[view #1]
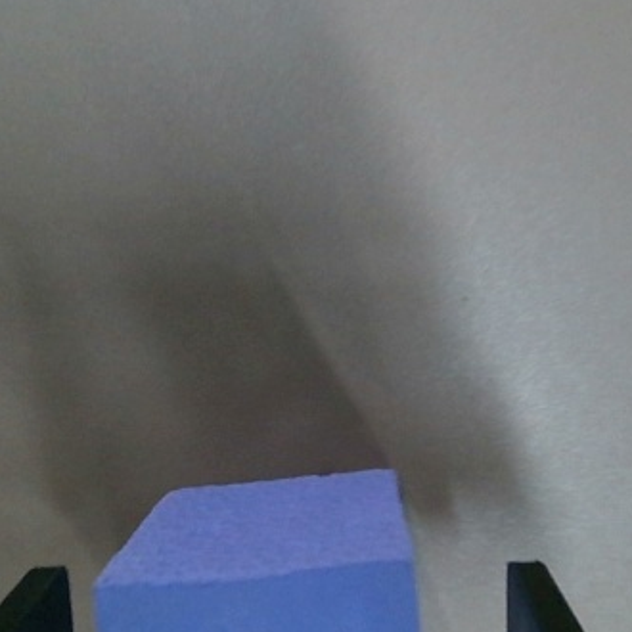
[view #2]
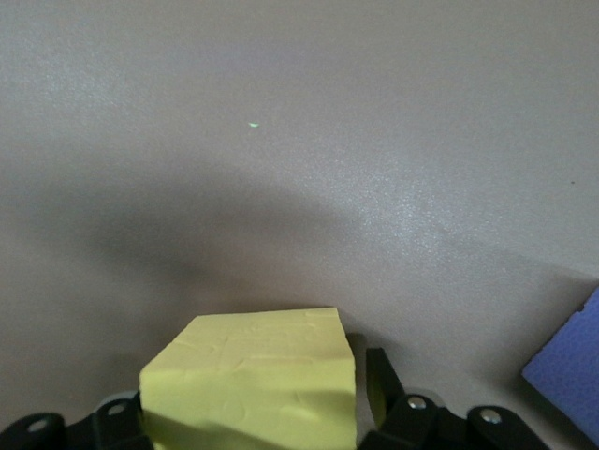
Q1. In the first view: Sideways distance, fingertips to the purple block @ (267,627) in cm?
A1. left by 0.2

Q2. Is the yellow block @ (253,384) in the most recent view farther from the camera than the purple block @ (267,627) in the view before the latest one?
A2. no

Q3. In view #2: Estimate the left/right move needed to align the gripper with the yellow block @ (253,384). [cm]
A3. left by 0.3

